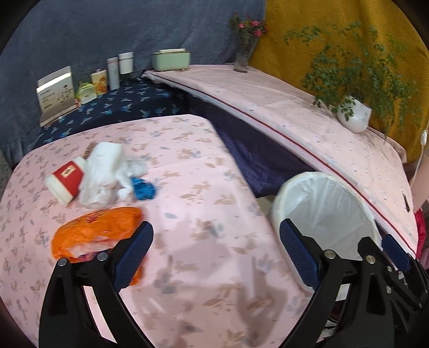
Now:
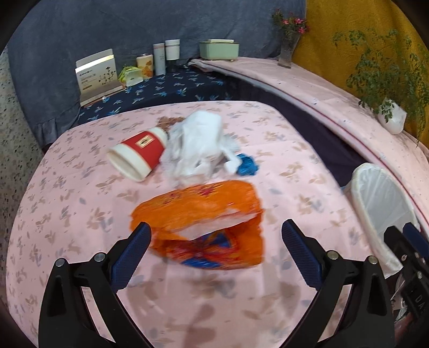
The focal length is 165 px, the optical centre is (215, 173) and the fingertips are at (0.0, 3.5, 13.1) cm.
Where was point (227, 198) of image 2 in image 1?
[103, 226]
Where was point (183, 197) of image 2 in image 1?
[76, 224]
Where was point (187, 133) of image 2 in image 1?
[91, 164]
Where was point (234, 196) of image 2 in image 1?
[110, 224]
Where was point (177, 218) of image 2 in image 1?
[68, 241]
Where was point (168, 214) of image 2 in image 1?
[64, 237]
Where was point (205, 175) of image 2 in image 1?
[103, 202]
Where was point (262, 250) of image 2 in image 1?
[142, 273]
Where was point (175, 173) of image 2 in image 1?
[80, 201]
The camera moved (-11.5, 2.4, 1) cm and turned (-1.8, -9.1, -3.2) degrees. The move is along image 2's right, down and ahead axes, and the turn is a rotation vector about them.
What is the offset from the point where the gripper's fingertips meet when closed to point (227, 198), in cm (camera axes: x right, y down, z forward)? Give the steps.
Same point in image 1: (103, 226)
Lens distortion: too large to triangulate
Depth ≈ 15.6 cm
Right of the camera = (x - centre x) · depth / focal length = (227 - 215) · 15.6 / 165 = 1.1 cm
Down from the camera = (y - centre y) · depth / focal length = (198 - 173) · 15.6 / 165 = 2.4 cm
Offset = (right, down, depth) - fingertips = (1.1, 2.4, 15.6) - (0.0, 3.5, 13.1) = (1.1, -1.1, 2.5) cm
Between the fingers? no
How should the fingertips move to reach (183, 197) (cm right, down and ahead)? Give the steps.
Same point in image 1: (76, 224)
Lens distortion: too large to triangulate
Depth ≈ 15.4 cm
Right of the camera = (x - centre x) · depth / focal length = (183 - 215) · 15.4 / 165 = -3.0 cm
Down from the camera = (y - centre y) · depth / focal length = (197 - 173) · 15.4 / 165 = 2.2 cm
Offset = (right, down, depth) - fingertips = (-3.0, 2.2, 15.4) - (0.0, 3.5, 13.1) = (-3.0, -1.3, 2.3) cm
Between the fingers? no
